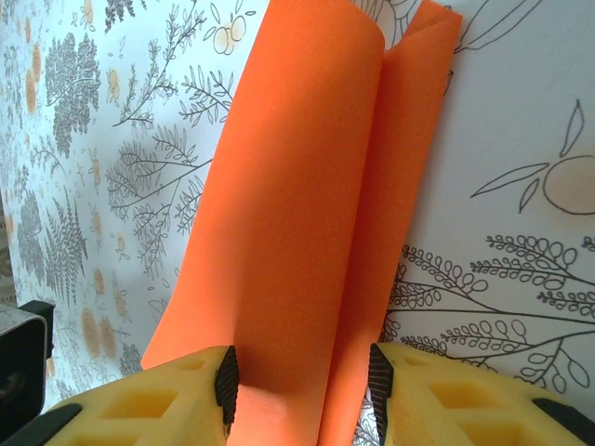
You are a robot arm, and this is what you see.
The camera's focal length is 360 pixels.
Along the camera's viewing axis, pixel <52, 113> is 11.7 inches out.
The distance separating the creased paper @ <297, 233> and pixel <257, 179> is roughly 0.7 inches.
The distance between the lens and the creased paper @ <297, 233> is 3.5 inches.
From the lens, pixel <60, 178> is about 11.8 inches away.
The z-distance from the camera to pixel <266, 211> is 3.5 inches.
